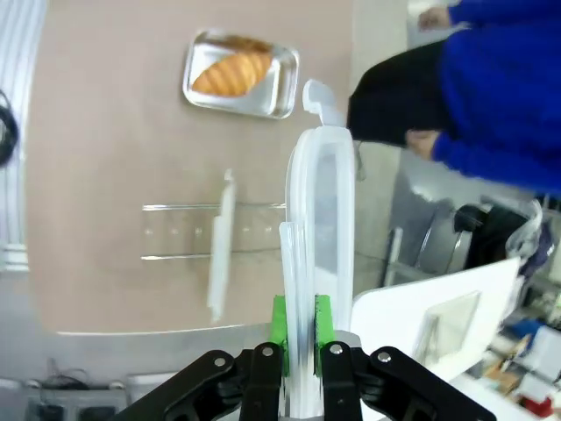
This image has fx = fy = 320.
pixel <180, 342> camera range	153.9 cm
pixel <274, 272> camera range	62.6 cm
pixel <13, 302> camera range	110.3 cm
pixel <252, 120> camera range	54.0 cm
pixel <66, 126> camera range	40.6 cm
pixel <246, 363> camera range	10.2 cm
